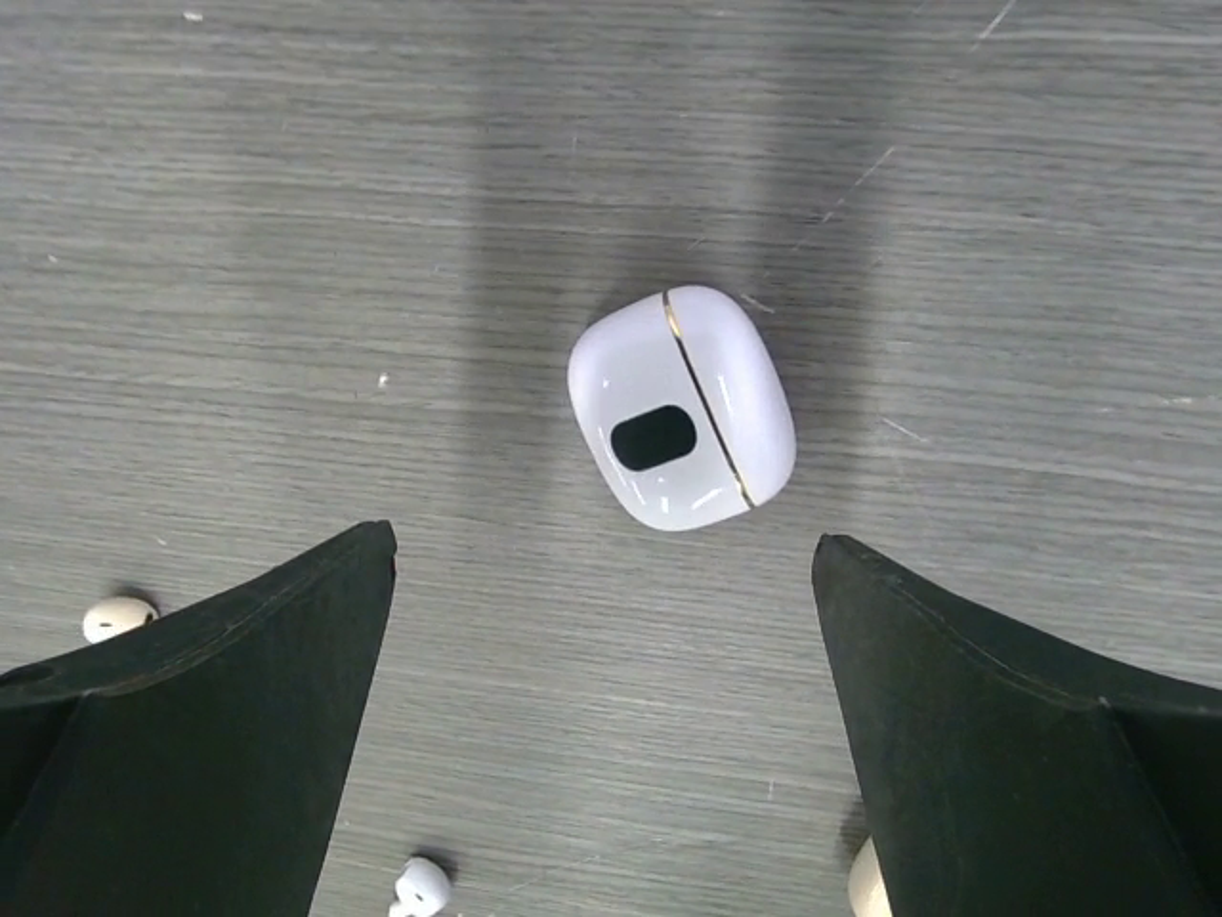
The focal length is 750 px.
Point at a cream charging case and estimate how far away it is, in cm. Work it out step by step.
Pixel: (680, 409)
Edges: (636, 302), (728, 517)
Apparent size = sqrt((728 - 636)**2 + (517 - 302)**2) = 234 px
Real size ~ 5.1 cm
Distance = focal length * real size / apparent size = 750 * 5.1 / 234 = 16.3 cm
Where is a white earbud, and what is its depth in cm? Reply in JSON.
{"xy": [117, 606], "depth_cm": 22.1}
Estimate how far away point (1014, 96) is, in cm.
15.0
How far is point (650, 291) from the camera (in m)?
0.174
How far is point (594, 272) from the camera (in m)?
0.174
